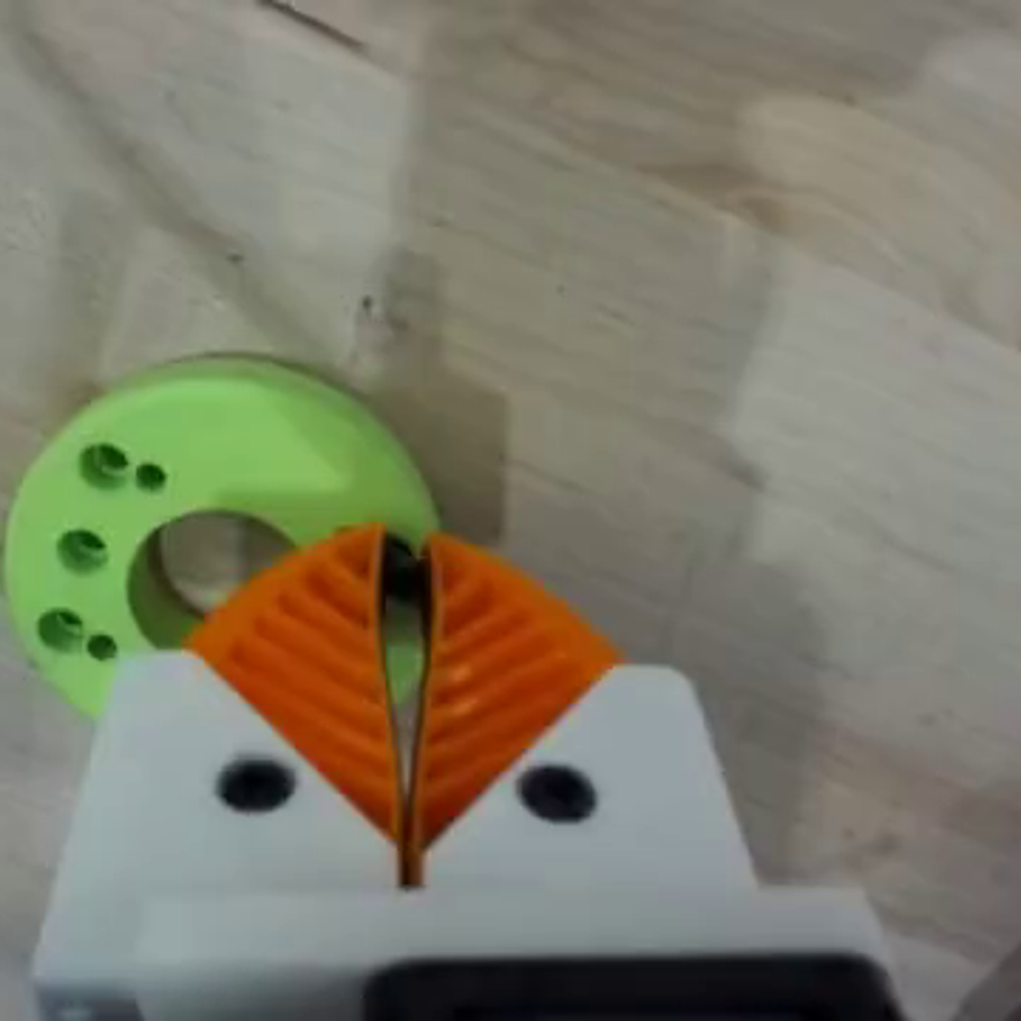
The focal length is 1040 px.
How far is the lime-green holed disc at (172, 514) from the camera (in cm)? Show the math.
Actual size ≈ 8.3 cm
Opposite edges: (6, 604), (368, 409)
Size in pixels = √((368 − 6)² + (604 − 409)²) = 411 px
Distance from the camera = focal length × actual size ÷ size in pixels = 1040 × 8.3 ÷ 411 = 21.0 cm
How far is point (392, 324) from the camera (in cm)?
20.5
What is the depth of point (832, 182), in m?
0.19
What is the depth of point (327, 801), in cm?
13.7
